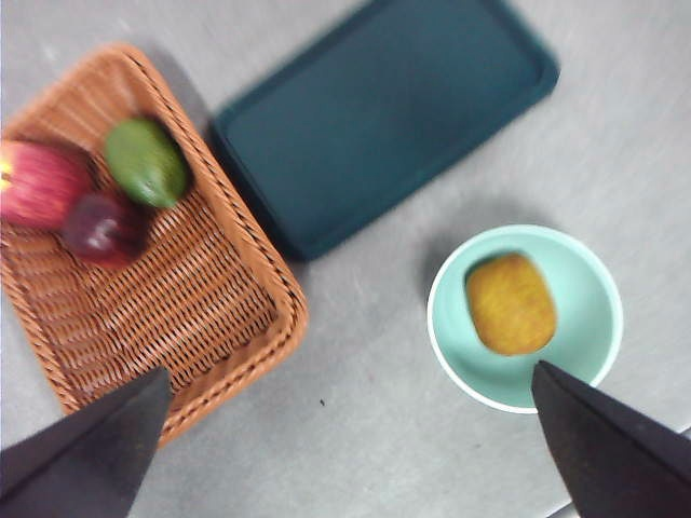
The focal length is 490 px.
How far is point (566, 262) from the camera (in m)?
0.351
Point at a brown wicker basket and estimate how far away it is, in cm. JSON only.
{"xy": [204, 313], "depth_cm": 41.0}
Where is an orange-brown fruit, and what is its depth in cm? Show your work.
Pixel: (510, 304)
Edge pixels: (493, 258), (529, 352)
Apparent size = sqrt((529 - 493)^2 + (352 - 258)^2) = 101 px
True size: about 7.0 cm
Depth = focal length * true size / apparent size = 490 * 7.0 / 101 = 34.0 cm
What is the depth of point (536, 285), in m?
0.335
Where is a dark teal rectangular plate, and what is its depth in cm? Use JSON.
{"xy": [389, 120], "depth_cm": 41.0}
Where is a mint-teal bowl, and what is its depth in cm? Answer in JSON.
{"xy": [592, 284], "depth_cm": 33.8}
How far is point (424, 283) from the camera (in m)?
0.390
